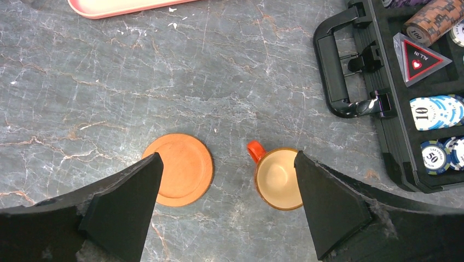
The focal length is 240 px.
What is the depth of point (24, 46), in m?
0.312
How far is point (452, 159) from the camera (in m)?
0.273
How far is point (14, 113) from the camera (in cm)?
29.8
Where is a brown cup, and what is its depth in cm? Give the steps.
Position in the image: (276, 183)
Endpoints: (272, 150), (278, 209)
Apparent size = √((278 − 272)² + (209 − 150)²) = 59 px
Physical size ≈ 6.1 cm
Depth = focal length × physical size ÷ apparent size = 240 × 6.1 ÷ 59 = 24.8 cm
